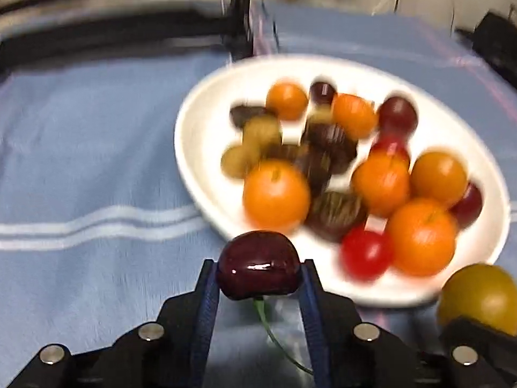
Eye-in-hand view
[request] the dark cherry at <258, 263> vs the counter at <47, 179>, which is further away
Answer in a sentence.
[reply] I think the counter.
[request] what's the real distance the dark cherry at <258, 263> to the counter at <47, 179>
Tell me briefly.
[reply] Roughly 19.1 centimetres.
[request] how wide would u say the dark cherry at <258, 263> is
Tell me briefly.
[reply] Probably around 2.9 centimetres.
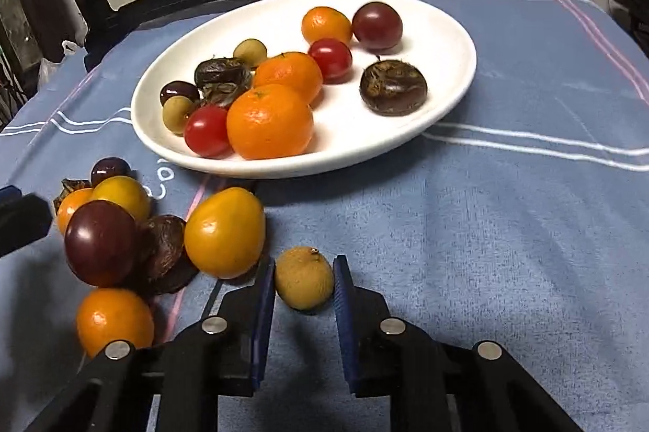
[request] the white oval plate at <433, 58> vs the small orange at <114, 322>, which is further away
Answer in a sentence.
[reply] I think the white oval plate.
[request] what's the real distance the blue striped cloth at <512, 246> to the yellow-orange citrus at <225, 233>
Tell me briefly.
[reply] Roughly 12.9 centimetres.
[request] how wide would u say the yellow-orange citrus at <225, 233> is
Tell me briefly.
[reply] Probably around 3.6 centimetres.
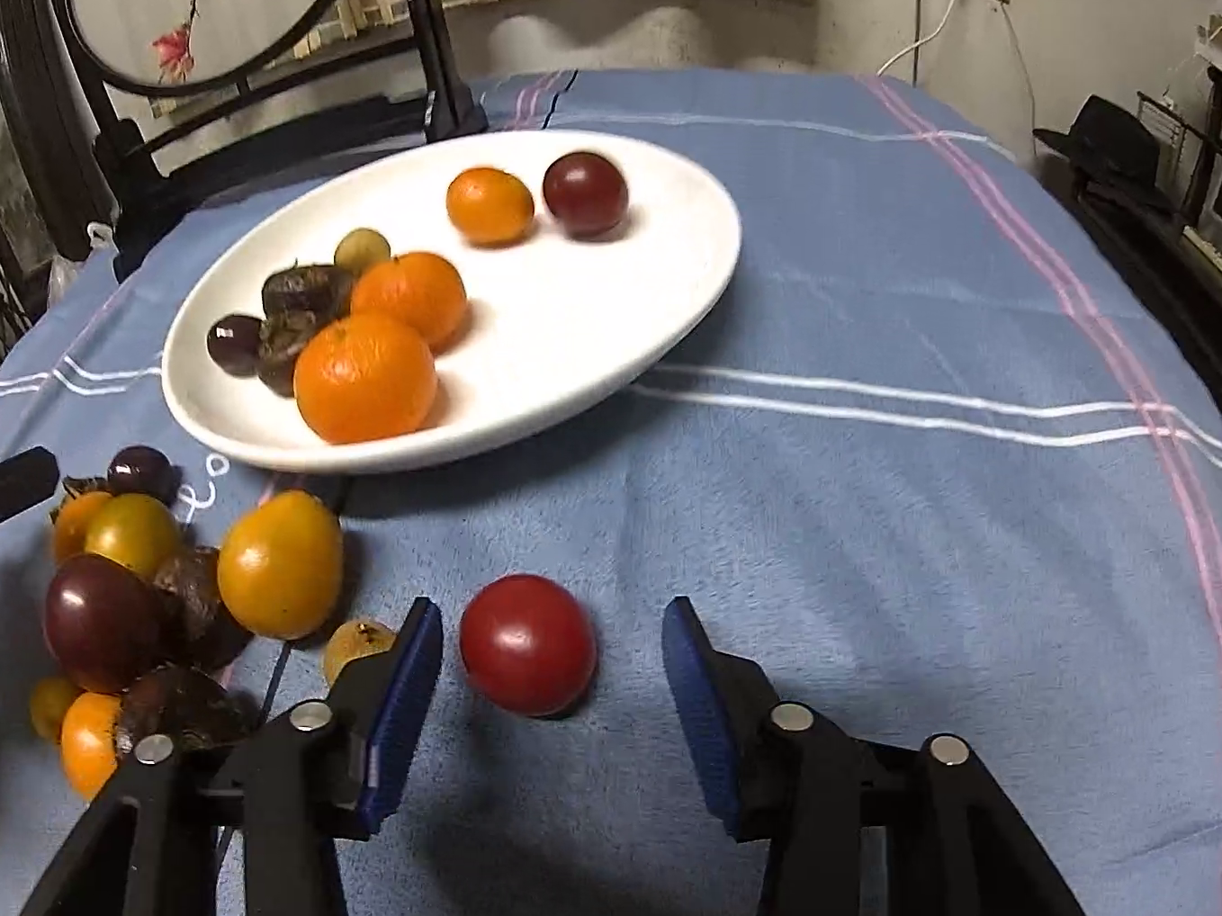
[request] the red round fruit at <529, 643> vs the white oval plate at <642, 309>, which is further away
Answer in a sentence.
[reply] I think the white oval plate.
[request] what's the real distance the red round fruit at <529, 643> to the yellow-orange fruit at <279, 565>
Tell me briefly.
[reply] Roughly 6.7 centimetres.
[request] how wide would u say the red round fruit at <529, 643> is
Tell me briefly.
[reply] Probably around 3.1 centimetres.
